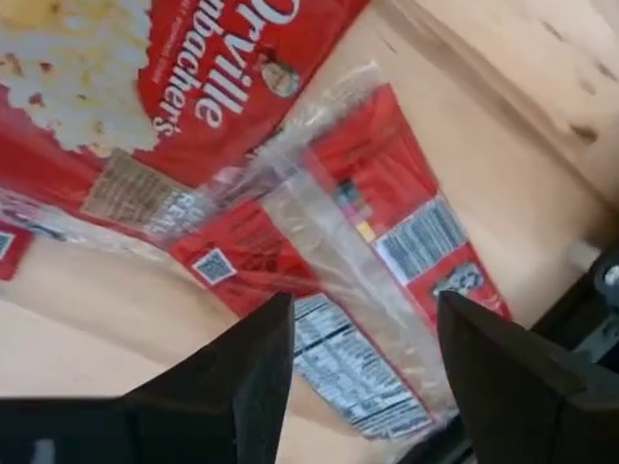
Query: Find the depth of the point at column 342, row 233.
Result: 6.9 inches
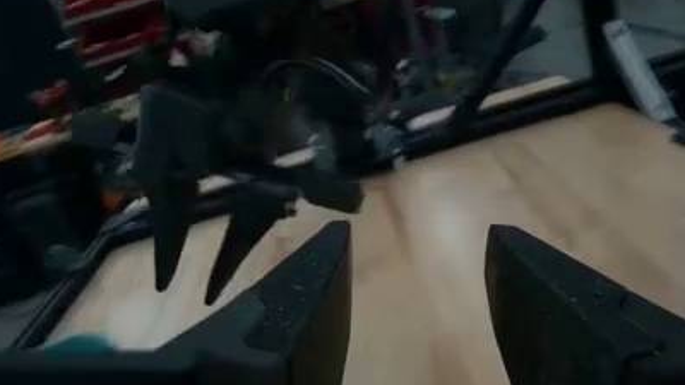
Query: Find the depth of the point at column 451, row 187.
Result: 27.6 inches
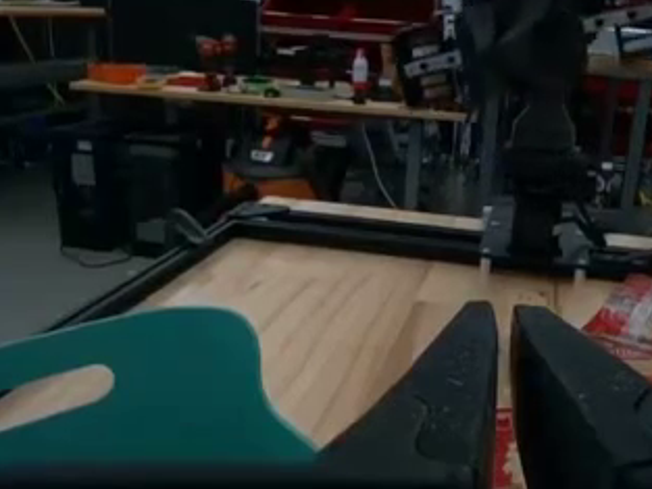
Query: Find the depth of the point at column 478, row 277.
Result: 31.7 inches
